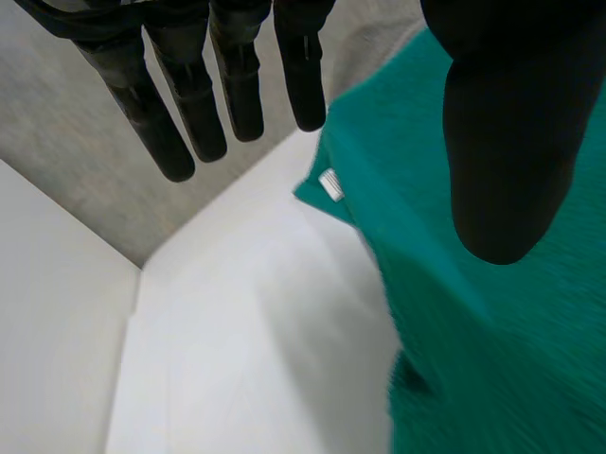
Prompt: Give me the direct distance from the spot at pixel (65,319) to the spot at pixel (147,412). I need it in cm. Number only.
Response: 16.5

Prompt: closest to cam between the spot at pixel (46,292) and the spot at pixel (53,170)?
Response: spot at pixel (46,292)

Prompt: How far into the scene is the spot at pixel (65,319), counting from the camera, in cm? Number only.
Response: 39.0

